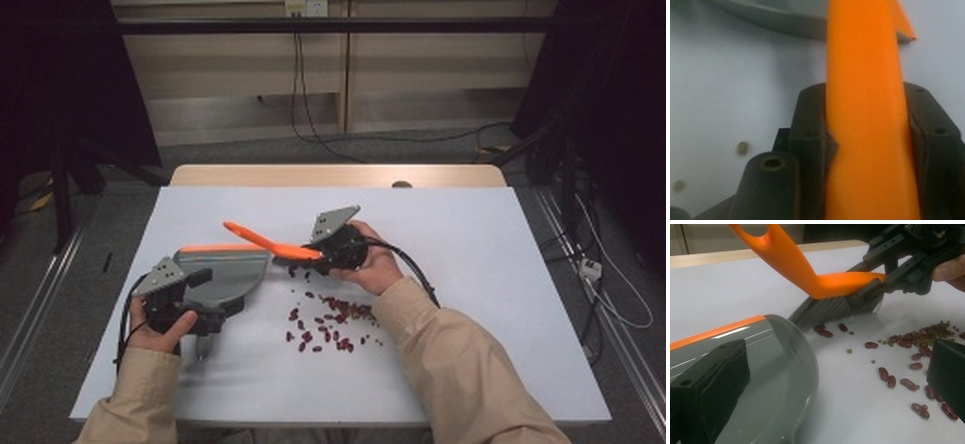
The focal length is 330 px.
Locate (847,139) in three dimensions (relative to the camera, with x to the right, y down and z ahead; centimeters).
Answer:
(0.7, 0.7, 8.0)

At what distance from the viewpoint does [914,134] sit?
79 millimetres

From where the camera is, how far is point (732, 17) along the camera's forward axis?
0.612 ft

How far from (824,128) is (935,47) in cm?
13.8

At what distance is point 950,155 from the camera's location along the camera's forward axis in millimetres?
74

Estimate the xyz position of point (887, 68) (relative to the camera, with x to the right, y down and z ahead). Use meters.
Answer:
(0.018, -0.011, 0.084)

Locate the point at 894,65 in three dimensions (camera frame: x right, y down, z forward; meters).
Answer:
(0.021, -0.012, 0.086)

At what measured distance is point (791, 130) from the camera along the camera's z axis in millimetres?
80

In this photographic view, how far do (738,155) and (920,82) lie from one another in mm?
103

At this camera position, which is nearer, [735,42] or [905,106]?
[905,106]

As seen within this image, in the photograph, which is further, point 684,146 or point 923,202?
point 684,146

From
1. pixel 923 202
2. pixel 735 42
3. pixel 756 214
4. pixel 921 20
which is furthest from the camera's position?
pixel 921 20

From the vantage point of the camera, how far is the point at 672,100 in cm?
15.6

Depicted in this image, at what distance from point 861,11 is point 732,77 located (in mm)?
95

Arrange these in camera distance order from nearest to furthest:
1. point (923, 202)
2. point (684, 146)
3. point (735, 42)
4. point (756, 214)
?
1. point (756, 214)
2. point (923, 202)
3. point (684, 146)
4. point (735, 42)

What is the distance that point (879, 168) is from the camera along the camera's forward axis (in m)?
0.08

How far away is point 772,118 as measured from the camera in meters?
0.16

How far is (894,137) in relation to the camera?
7.9 centimetres

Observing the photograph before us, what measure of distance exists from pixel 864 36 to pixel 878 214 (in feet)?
0.15

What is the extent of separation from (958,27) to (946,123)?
151 mm

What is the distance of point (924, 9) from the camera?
210 mm

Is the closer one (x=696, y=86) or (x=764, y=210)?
(x=764, y=210)
